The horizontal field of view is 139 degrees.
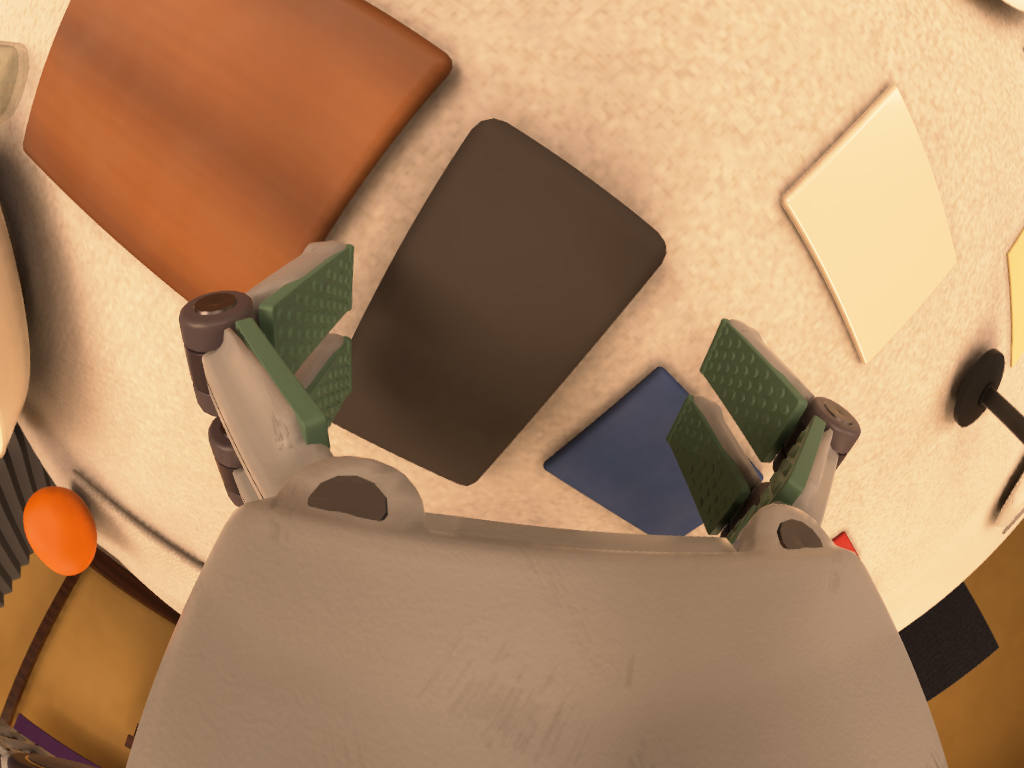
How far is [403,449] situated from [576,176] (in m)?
0.13

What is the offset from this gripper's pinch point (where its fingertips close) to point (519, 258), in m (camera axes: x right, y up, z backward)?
(-0.004, 0.031, -0.005)

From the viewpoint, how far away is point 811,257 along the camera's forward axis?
156 millimetres

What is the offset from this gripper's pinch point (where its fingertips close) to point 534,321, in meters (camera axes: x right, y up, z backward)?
(0.002, 0.012, -0.017)

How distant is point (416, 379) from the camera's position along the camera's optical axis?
0.16 meters

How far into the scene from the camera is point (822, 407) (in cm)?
8.1

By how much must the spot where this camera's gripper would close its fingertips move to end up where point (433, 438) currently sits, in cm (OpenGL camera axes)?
(-3.9, -3.3, -4.5)

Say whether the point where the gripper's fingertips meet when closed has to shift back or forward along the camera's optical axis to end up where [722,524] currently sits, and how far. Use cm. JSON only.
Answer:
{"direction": "back", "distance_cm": 2.2}

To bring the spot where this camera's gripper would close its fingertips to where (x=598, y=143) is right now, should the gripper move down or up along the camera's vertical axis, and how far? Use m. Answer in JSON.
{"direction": "up", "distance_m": 0.079}

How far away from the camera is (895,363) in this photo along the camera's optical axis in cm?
18.7

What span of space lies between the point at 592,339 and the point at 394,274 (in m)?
0.07

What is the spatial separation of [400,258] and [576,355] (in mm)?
72

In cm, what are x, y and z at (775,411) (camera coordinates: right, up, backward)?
(6.6, -0.7, -9.1)

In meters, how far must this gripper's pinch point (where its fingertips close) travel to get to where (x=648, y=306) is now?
0.07

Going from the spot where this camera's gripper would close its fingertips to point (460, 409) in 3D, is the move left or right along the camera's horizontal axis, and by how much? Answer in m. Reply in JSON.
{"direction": "left", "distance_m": 0.026}

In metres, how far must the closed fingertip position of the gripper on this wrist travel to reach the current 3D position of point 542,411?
0.07

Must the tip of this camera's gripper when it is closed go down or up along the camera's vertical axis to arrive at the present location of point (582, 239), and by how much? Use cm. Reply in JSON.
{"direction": "up", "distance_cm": 3.7}

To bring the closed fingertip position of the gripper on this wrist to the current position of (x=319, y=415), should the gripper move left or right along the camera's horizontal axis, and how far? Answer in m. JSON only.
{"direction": "left", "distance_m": 0.031}

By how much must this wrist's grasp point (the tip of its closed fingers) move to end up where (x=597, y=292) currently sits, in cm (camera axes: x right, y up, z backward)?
(2.3, 2.1, -1.1)

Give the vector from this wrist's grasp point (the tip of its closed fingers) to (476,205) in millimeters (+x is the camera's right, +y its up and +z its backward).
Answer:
(-17, 46, 5)
